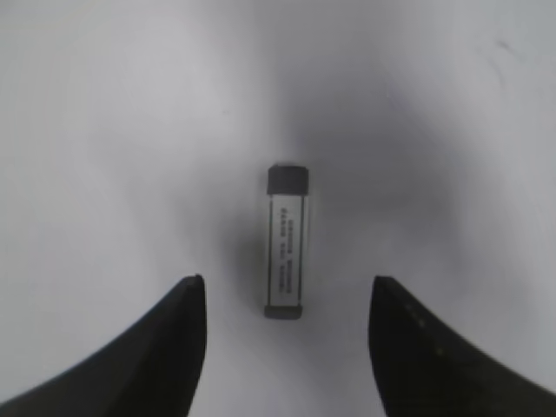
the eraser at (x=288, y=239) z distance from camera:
16.3 cm
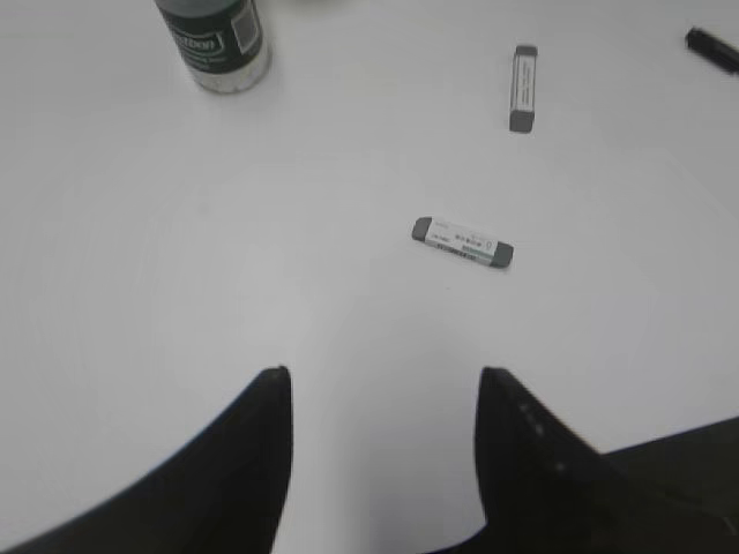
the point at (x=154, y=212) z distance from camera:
37.7 cm
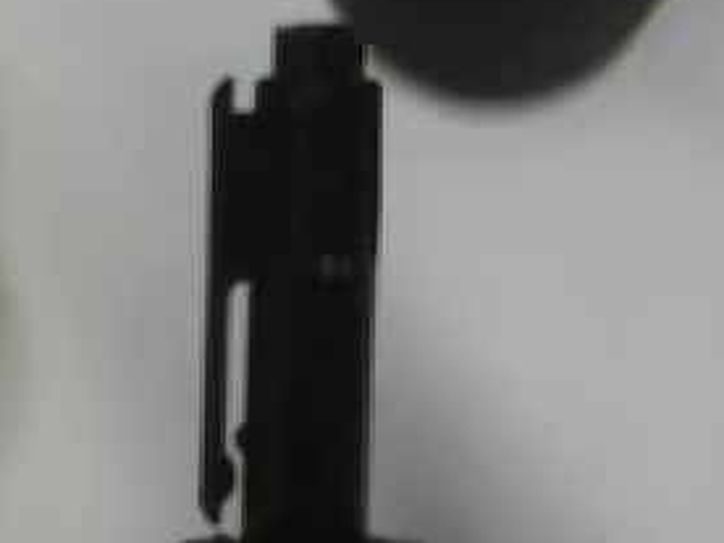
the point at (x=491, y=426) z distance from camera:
26.3 cm
